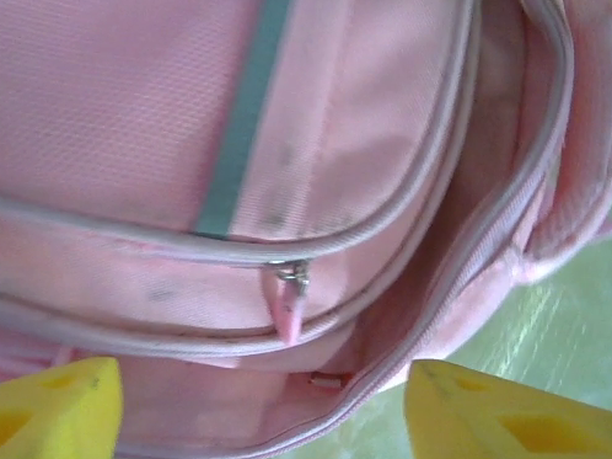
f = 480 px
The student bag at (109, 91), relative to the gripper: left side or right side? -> Left
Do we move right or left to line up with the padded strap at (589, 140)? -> Right
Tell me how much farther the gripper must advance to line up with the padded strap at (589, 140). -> 4.0 inches
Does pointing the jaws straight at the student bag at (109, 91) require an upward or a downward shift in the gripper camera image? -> Up
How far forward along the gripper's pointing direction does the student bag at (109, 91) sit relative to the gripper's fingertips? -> 2.4 inches
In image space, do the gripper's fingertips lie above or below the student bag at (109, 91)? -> Below
